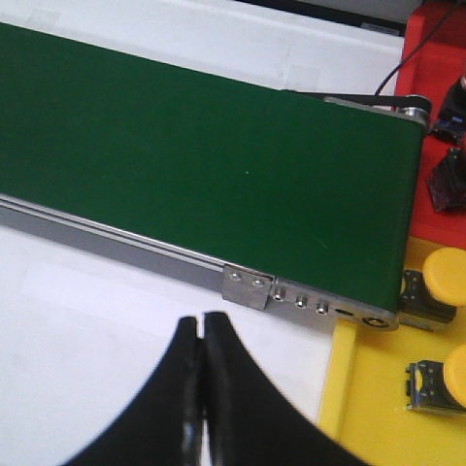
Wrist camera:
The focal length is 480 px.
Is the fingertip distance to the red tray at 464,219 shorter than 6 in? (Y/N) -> N
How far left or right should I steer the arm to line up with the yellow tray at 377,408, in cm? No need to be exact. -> right 12 cm
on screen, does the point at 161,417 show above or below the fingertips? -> below
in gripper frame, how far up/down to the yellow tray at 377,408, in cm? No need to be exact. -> down 17 cm
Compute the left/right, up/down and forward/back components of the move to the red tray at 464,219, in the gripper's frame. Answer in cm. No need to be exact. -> right 21 cm, down 7 cm, forward 27 cm
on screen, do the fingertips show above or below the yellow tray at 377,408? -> above
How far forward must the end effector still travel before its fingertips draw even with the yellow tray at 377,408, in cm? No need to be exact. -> about 17 cm
